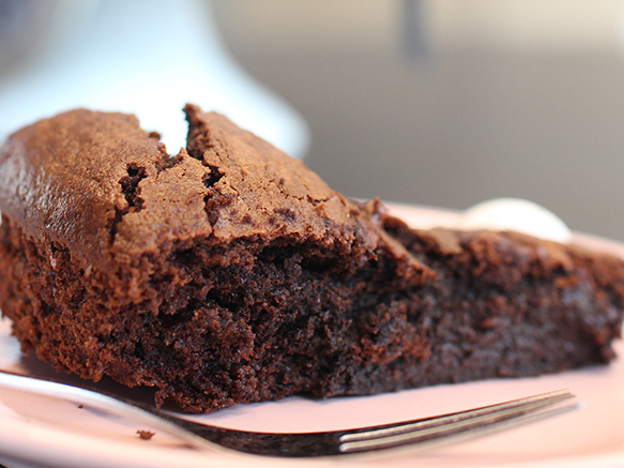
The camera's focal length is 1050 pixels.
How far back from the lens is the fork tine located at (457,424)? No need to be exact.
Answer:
0.17 m
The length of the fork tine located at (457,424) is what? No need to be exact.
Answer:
0.04 m
